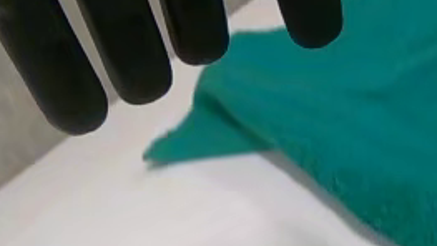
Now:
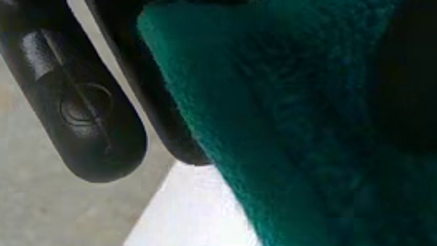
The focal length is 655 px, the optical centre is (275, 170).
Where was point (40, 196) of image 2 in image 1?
out of view
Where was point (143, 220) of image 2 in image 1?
[27, 173]
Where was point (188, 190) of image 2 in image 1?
[75, 160]
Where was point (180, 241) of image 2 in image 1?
[58, 193]
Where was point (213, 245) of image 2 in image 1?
[87, 199]
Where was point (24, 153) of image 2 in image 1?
out of view
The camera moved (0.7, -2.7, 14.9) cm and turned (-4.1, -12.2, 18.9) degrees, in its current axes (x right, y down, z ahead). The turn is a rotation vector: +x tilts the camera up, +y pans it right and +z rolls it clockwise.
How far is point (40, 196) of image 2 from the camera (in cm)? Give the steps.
In image 1: out of view, so can't triangulate
Depth: about 50.9 cm
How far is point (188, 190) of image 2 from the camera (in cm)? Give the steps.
In image 1: (75, 160)
Lens distortion: small
Corrected for the turn = (75, 160) rotated by (4.1, 12.2, -18.9) degrees = (217, 156)
Disparity in y = 156 - 190 = -34 px
Pixels from centre = 156 - 170 = -14 px
Depth = (focal length * move down - pixels from centre * move ahead) / disparity = (655 * (-2.7) - (-14) * 14.9) / (-34) = (-1768.5 - (-208.6)) / (-34) = -1559.9 / (-34) = 45.9 cm
